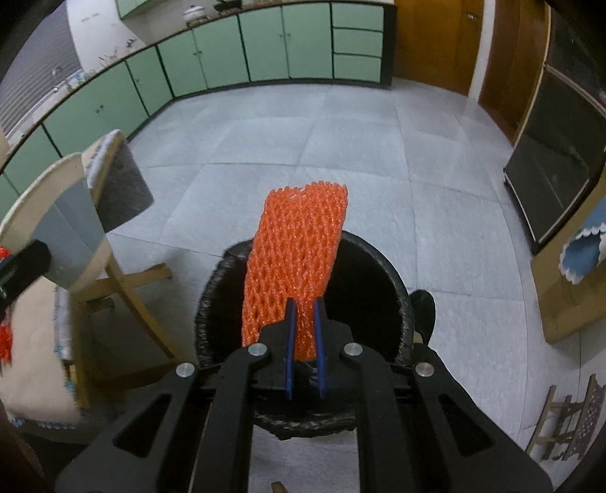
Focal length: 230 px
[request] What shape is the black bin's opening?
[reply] Round
[request] Estimate the distance from the camera to point (213, 160). I need it in centimeters. Round it.
[reply] About 105 cm from the camera.
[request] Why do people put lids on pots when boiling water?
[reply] To trap heat so it boils faster
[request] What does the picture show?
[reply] A gripper holds an orange mesh item over a black-lined bin in a kitchen with green cabinets and a grey tiled floor.
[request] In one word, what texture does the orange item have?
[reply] Netted
